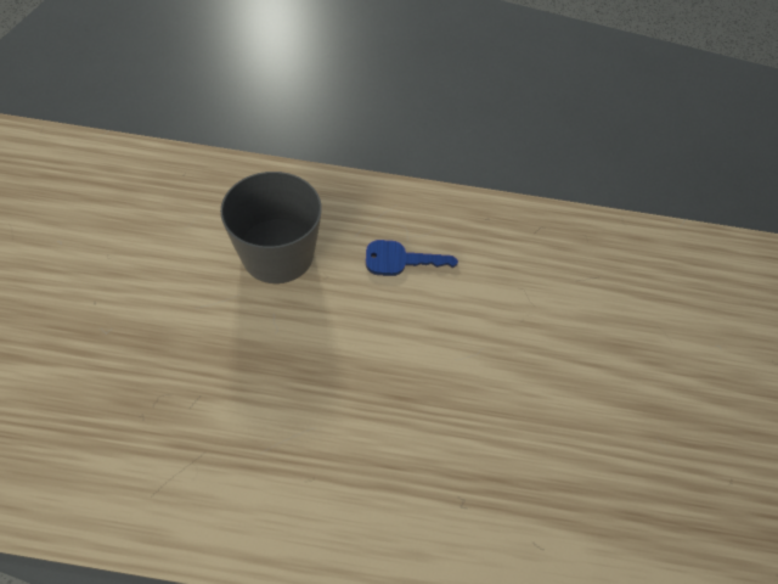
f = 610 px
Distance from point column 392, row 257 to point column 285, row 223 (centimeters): 6.8 cm
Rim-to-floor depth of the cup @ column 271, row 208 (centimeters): 3.5 cm
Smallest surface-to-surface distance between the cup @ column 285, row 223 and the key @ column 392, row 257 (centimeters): 3.0 cm
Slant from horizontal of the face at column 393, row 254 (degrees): 0°
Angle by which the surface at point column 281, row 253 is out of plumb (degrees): 6°
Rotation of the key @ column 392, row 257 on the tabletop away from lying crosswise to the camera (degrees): 2°
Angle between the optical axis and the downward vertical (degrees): 33°
